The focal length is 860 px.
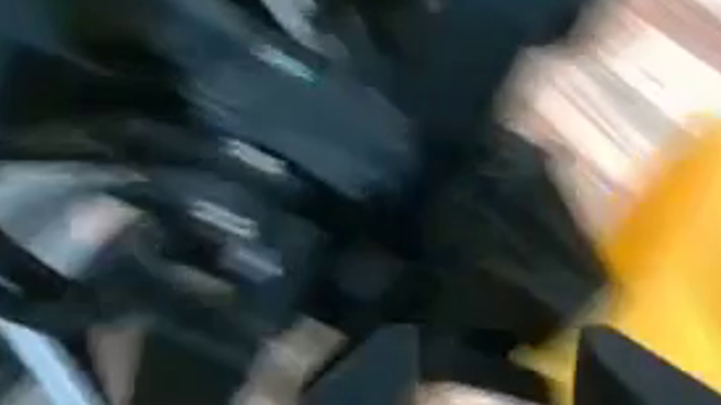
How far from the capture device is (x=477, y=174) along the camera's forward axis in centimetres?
20.8

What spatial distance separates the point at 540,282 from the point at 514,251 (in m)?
0.010

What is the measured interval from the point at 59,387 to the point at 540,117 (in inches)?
16.39

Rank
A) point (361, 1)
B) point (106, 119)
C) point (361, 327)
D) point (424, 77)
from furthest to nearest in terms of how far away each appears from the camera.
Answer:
1. point (361, 1)
2. point (361, 327)
3. point (106, 119)
4. point (424, 77)

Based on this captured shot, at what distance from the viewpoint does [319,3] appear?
0.632 meters

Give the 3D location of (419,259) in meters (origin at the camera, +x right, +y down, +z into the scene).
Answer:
(0.016, 0.014, 0.217)

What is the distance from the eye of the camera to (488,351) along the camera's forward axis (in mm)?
225

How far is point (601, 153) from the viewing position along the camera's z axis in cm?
56.4

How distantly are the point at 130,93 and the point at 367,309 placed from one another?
0.262 ft

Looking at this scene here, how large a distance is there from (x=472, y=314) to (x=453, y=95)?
0.066 metres

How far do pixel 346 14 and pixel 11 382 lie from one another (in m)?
0.425

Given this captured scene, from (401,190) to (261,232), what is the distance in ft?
0.130

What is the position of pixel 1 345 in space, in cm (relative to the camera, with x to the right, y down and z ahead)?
(-31.5, 12.7, 77.0)

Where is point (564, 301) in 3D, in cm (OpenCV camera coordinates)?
(5.2, 2.5, 21.4)

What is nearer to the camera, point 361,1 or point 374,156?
point 374,156

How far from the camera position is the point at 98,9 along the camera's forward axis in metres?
0.195

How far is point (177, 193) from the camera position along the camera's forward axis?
188 mm

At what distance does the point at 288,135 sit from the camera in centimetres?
21.4

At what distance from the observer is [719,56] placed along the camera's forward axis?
564mm

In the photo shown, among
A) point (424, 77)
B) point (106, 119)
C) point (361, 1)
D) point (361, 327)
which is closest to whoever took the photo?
point (424, 77)

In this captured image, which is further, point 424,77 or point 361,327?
point 361,327

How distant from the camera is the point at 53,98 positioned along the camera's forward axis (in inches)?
7.49
